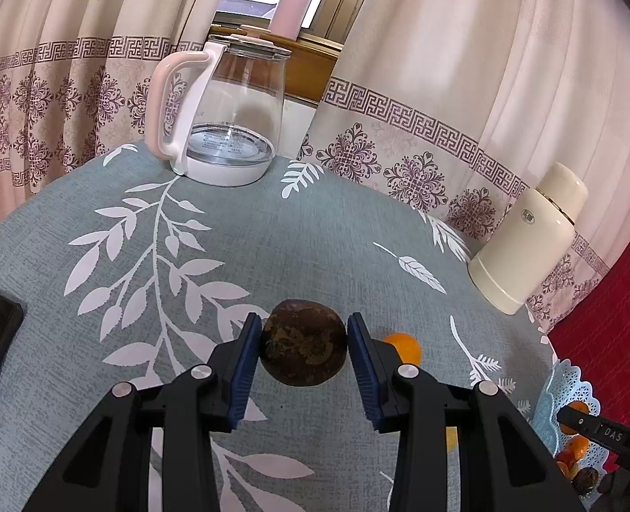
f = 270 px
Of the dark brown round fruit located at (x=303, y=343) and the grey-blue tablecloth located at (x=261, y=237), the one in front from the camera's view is the dark brown round fruit.
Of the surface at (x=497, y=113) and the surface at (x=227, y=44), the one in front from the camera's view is the surface at (x=227, y=44).
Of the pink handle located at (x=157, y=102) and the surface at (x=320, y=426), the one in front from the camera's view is the surface at (x=320, y=426).
